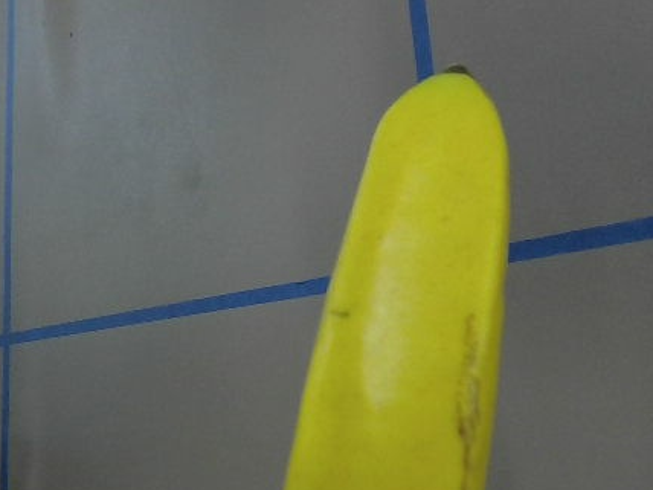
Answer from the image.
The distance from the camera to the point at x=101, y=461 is 0.50 meters.
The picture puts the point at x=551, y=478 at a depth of 0.33 meters.
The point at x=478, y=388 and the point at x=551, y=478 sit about 0.23 meters from each other.
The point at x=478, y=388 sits 0.13 meters from the camera.
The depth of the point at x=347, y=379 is 0.13 meters.
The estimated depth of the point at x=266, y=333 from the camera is 0.44 meters.
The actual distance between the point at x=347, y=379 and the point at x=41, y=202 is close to 0.52 meters.
